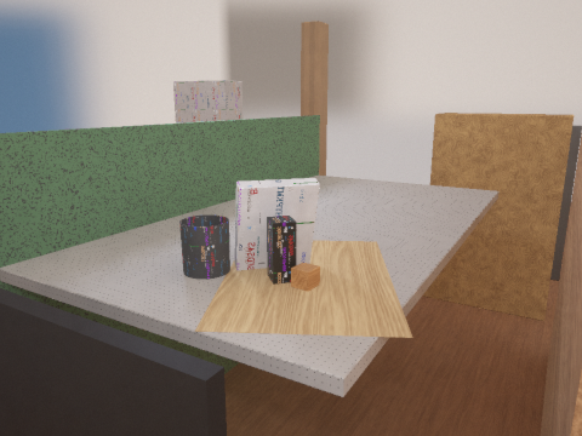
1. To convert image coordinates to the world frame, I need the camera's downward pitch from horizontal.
~14°
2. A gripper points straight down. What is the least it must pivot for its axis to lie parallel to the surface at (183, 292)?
~90°
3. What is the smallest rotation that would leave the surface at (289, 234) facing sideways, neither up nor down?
~0°
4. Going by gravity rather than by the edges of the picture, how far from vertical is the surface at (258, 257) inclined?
~18°
